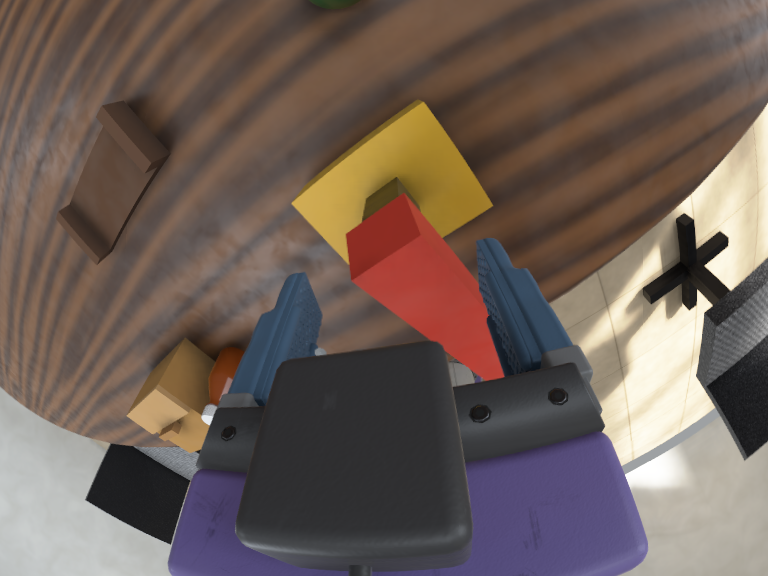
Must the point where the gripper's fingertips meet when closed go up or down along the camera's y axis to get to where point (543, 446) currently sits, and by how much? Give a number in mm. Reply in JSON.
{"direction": "down", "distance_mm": 35}

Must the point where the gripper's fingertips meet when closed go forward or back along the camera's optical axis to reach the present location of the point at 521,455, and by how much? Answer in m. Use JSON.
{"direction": "back", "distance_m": 0.105}

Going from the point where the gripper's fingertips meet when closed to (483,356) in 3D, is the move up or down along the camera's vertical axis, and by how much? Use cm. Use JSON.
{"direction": "down", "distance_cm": 6.1}

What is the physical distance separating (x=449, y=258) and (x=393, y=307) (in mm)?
44

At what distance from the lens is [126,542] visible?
7.179ft

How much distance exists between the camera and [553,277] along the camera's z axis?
35.1 centimetres

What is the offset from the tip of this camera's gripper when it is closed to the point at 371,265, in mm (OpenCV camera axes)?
(-11, -8, 11)

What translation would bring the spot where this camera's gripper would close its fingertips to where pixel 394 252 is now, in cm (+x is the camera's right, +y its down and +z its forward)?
(0.0, -1.4, 0.5)

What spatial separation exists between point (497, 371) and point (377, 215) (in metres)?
0.194

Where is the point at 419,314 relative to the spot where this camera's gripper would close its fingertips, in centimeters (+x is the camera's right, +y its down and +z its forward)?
(1.7, 2.0, 4.6)

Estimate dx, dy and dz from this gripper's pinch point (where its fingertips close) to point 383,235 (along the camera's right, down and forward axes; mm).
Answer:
(-5, -24, 17)

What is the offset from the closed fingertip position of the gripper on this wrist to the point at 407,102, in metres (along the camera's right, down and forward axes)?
(0.015, -0.155, 0.094)

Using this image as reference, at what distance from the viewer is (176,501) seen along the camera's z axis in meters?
1.228

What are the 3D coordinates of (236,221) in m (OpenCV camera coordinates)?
(-0.154, -0.069, 0.316)

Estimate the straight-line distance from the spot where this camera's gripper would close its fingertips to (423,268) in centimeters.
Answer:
2.4

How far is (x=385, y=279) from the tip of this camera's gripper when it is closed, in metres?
0.019

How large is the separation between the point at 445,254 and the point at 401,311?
43 mm

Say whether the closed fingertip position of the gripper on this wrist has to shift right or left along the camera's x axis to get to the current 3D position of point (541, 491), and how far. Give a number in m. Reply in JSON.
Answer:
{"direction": "right", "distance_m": 0.023}

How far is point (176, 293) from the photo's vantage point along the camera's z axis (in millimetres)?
371

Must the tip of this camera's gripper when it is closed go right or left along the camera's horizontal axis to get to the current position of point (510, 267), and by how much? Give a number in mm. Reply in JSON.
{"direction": "right", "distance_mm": 44}
